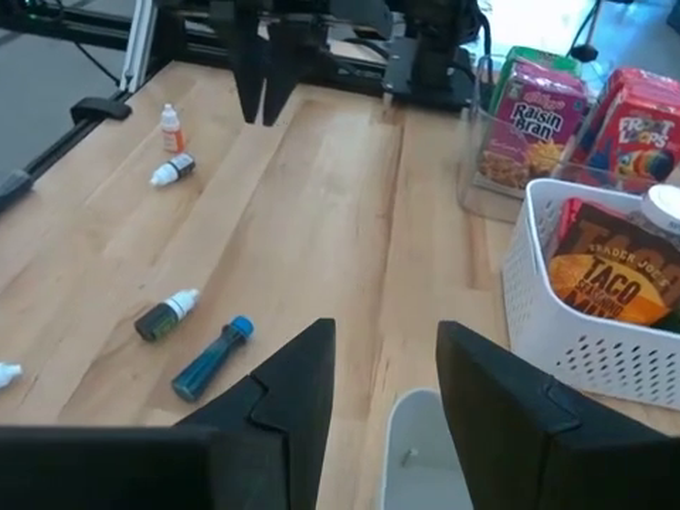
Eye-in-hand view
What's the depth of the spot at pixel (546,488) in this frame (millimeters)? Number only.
57
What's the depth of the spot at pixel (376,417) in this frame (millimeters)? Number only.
299
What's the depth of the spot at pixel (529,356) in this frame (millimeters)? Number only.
318
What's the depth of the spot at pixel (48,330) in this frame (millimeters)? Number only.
320
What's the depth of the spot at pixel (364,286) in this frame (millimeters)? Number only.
381
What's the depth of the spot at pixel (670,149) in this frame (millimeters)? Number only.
422
